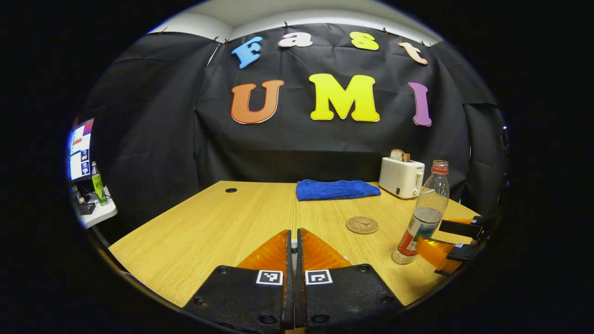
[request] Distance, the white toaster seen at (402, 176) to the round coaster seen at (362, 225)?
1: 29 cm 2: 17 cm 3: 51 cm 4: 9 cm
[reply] 1
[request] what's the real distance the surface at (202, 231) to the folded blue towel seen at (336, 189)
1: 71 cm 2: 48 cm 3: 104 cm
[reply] 2
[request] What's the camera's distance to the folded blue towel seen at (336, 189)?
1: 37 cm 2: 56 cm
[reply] 2
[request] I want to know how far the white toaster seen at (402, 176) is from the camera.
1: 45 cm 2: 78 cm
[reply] 1
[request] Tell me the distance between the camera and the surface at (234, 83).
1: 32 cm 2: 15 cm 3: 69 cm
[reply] 3
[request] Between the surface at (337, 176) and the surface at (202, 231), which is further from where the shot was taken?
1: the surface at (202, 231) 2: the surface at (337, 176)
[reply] 2
